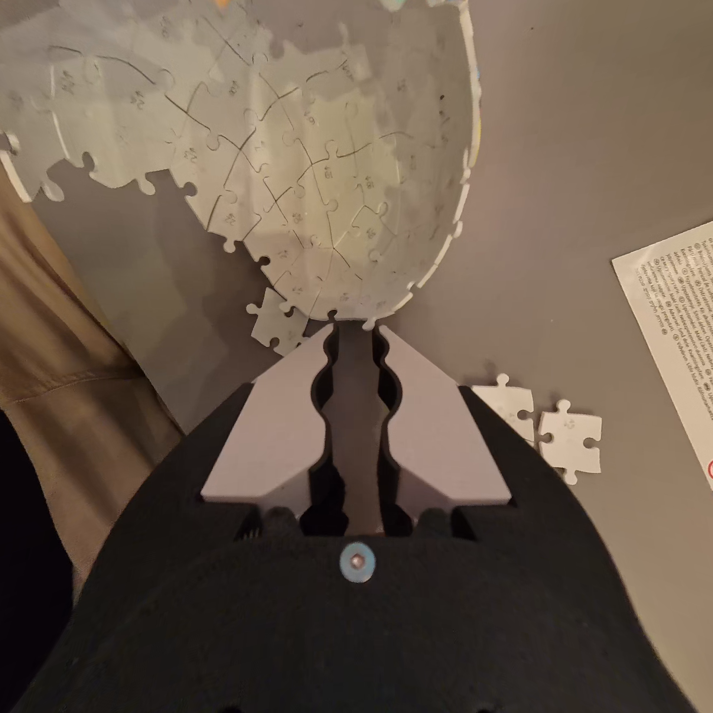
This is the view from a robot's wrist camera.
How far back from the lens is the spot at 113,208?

Approx. 0.173 m

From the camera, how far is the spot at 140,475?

Approx. 0.189 m

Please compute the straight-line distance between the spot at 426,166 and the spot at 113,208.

Approx. 0.180 m

